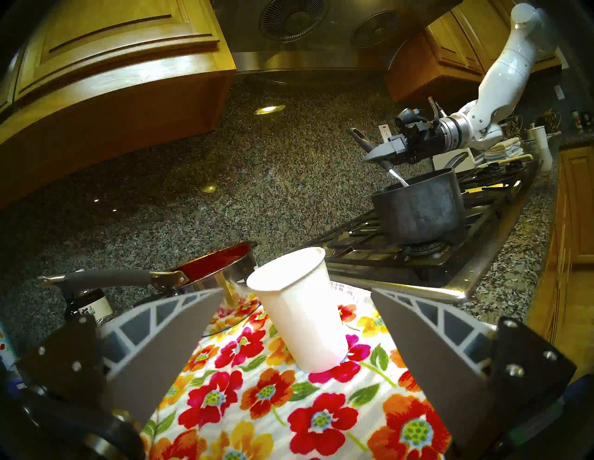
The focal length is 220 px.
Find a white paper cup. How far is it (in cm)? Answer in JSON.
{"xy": [301, 307], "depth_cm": 18.9}
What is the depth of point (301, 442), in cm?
14.2
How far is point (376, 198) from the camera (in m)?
0.39
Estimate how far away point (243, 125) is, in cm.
70.3
